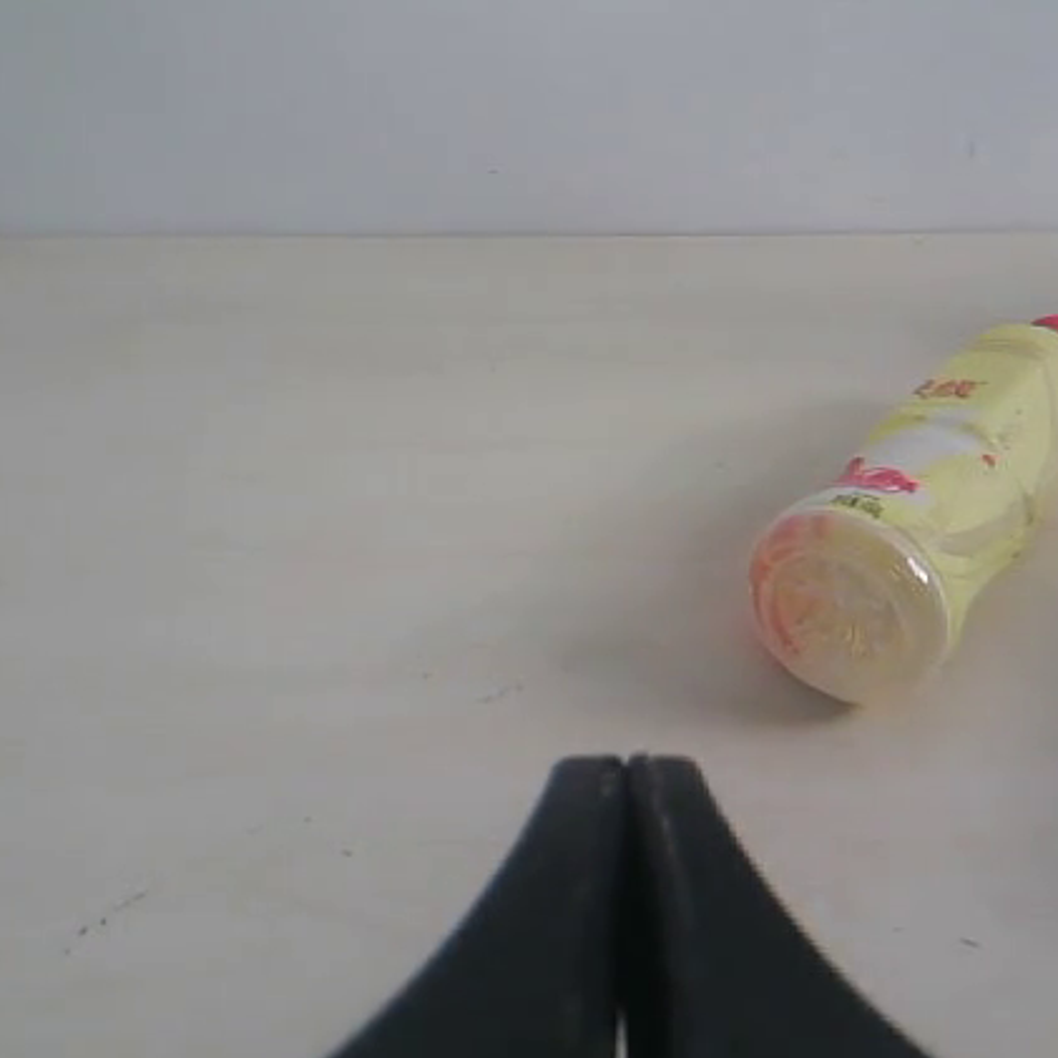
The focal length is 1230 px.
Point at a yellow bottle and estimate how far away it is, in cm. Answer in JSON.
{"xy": [870, 569], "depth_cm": 32.5}
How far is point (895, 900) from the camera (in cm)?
31.5
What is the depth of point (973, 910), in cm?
31.3
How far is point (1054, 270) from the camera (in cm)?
64.5
